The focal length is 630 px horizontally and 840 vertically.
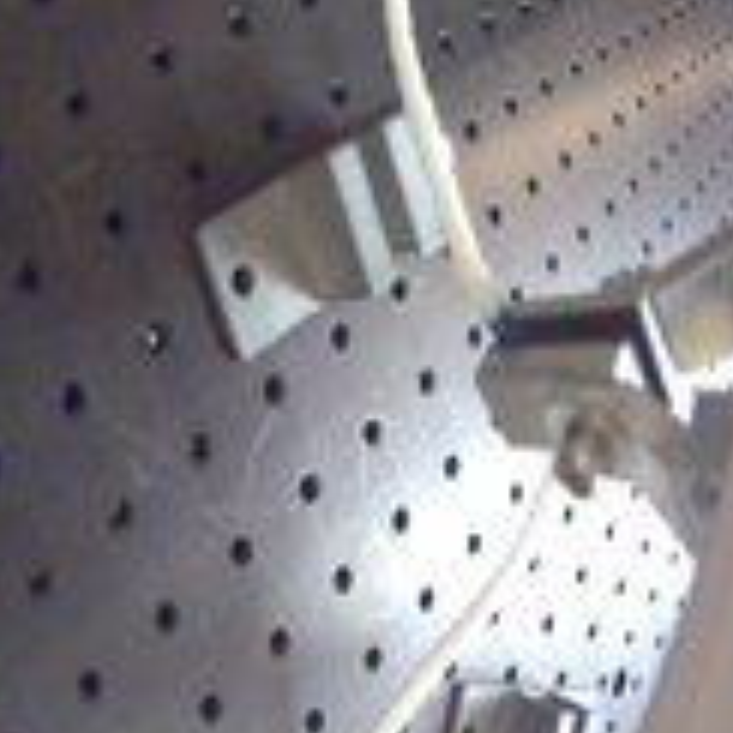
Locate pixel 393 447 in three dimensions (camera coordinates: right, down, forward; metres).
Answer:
(0.008, 0.019, 0.196)

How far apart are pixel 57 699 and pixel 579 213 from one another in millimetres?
230

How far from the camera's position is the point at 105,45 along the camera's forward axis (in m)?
0.142

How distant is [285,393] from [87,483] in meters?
0.057

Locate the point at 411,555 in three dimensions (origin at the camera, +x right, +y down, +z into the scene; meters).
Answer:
(0.015, 0.046, 0.201)

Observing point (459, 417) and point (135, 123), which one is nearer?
point (135, 123)

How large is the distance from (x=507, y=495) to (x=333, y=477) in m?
0.076

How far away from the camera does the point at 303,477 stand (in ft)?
0.584

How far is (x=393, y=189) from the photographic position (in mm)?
166

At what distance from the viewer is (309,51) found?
17.6 centimetres

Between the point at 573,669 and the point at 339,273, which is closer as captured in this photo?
the point at 339,273

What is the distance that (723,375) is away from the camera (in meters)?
0.342

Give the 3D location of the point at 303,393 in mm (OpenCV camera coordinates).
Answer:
(-18, 6, 177)

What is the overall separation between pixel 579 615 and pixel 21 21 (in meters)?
0.263

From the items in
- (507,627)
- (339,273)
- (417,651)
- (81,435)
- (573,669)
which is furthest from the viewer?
(573,669)

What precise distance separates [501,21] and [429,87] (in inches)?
1.85

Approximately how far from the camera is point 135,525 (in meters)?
0.149

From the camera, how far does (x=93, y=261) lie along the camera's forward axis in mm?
142

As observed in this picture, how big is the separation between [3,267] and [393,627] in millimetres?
140

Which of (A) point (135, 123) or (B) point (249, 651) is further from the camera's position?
(B) point (249, 651)

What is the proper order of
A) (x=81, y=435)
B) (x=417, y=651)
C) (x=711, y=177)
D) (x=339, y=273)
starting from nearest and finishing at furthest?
(x=81, y=435)
(x=339, y=273)
(x=417, y=651)
(x=711, y=177)

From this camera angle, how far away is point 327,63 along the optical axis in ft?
0.589

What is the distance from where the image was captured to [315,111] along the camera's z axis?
17.7 centimetres
